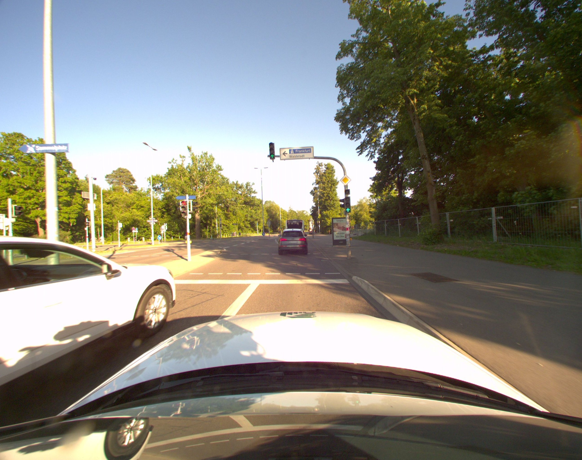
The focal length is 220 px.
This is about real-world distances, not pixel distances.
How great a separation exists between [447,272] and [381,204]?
84.4ft

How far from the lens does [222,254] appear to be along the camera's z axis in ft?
47.5

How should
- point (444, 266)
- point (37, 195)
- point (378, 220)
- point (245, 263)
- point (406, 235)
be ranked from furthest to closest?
1. point (37, 195)
2. point (378, 220)
3. point (406, 235)
4. point (245, 263)
5. point (444, 266)

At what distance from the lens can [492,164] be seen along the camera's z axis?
12.0 metres

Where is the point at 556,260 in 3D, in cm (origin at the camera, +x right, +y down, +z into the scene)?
(762, 93, 636)

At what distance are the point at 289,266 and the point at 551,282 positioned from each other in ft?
24.8

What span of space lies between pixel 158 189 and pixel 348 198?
72401 millimetres

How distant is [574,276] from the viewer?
500 centimetres

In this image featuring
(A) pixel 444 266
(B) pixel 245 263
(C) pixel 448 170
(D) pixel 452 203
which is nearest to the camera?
(A) pixel 444 266

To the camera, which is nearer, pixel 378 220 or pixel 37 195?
pixel 378 220

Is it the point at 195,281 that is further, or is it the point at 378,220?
the point at 378,220

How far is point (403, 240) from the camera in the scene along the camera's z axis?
18085mm

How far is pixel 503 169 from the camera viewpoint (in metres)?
11.5

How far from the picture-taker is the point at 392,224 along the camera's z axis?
2763cm

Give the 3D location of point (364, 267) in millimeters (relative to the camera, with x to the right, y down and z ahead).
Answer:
(2629, 1470, 8287)

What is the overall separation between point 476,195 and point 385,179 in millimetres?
12335

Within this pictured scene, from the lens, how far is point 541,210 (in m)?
11.9

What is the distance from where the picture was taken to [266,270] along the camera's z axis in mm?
8500

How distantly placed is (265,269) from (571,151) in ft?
44.1

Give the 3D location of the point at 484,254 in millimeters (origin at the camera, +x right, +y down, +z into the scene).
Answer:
(7152, 942, 8218)

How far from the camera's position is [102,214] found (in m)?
49.5

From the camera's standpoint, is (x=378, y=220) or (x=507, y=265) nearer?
(x=507, y=265)

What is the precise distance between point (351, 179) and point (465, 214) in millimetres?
8827
